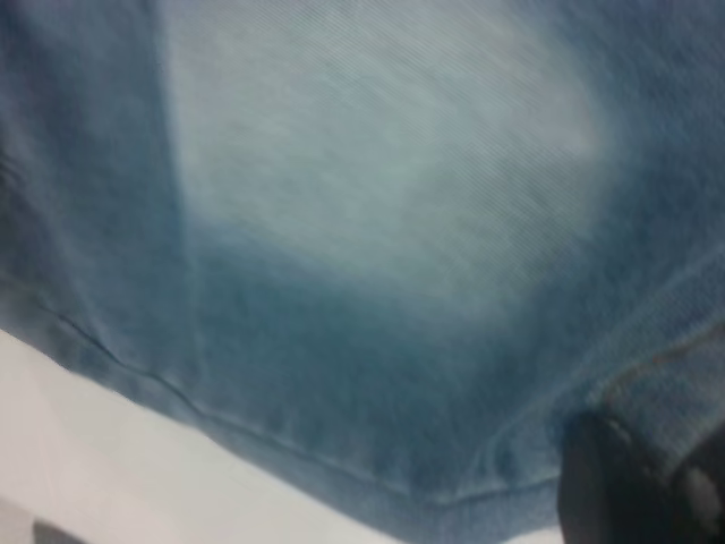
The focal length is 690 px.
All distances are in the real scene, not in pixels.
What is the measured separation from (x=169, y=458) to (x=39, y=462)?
4.51 inches

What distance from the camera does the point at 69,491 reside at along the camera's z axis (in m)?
0.365

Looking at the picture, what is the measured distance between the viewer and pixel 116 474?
337mm

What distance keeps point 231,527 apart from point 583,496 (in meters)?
0.215

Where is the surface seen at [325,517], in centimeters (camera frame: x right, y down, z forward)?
(-1.1, 9.0, 25.8)

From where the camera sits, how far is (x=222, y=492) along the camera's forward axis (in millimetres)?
292

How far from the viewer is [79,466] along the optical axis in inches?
14.00

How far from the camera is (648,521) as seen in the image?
8.9 centimetres

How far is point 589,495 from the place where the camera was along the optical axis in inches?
4.08

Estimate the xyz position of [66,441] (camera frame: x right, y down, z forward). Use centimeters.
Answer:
(-15.0, 8.6, 36.1)

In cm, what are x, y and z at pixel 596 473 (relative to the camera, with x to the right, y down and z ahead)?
(3.6, 2.9, 10.3)

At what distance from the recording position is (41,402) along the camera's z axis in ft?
1.215

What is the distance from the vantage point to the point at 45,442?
372 millimetres

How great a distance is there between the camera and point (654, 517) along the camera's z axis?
0.297 ft
